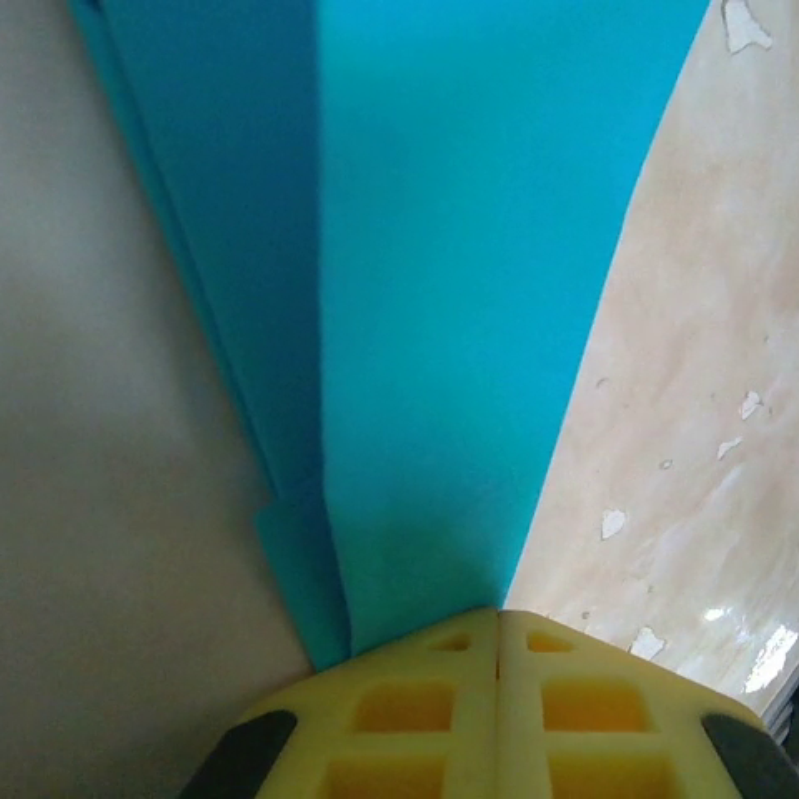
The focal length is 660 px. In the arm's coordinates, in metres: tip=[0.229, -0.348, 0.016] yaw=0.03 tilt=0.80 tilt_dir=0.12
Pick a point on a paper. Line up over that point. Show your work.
Paper: at (455, 300)
Spot straight below the gripper: (485, 635)
Error right in the image ≈ -0.007 m
Error up in the image ≈ 0.051 m
Image right, in the arm's axes = (cos(yaw), sin(yaw)) = (cos(0.03), sin(0.03)) = (1.000, 0.030)
Image up, in the arm's axes = (-sin(yaw), cos(yaw)) = (-0.030, 1.000)
Move = error right · image right + error up · image up = -0.007 · (1.000, 0.030) + 0.051 · (-0.030, 1.000) = (-0.009, 0.051) m
Target = tip + move = (0.229, -0.348) + (-0.009, 0.051) = (0.220, -0.297) m
Length of the move = √((-0.009)² + 0.051²) = 0.052 m
Lined up to begin with (within 0.02 m)? 0.052 ≥ 0.02, so no
